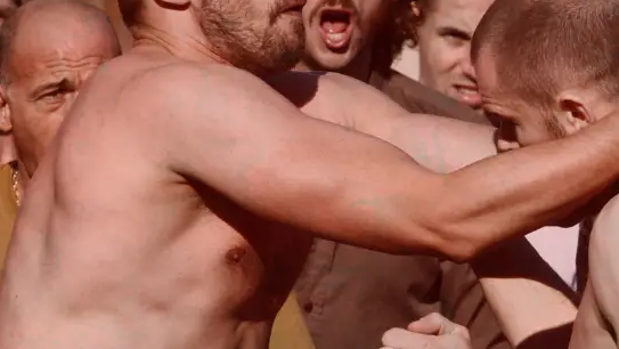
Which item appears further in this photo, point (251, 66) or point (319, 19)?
point (319, 19)

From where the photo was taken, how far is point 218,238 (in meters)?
7.53

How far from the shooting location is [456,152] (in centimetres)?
841

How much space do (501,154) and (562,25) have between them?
26 cm

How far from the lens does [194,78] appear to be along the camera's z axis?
7361mm

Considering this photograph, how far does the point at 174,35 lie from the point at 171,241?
605 mm

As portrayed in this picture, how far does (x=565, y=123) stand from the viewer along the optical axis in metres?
7.40

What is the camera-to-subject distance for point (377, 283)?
996 cm

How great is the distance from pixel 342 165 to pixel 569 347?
0.64m

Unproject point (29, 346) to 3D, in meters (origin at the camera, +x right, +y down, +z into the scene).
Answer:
(-0.47, 0.29, 7.48)

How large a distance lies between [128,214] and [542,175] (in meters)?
0.77

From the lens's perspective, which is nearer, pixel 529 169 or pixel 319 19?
pixel 529 169

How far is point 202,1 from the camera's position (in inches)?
310

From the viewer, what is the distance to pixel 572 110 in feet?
24.2

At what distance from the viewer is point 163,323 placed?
7448mm

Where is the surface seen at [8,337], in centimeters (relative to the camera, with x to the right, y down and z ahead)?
(-51, 28, 755)

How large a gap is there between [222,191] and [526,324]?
1110mm

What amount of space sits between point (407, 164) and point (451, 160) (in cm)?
117

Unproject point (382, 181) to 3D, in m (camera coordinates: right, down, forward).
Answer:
(0.12, 0.01, 7.16)

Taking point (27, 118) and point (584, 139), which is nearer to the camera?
point (584, 139)

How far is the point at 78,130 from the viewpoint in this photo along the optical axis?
24.8 feet
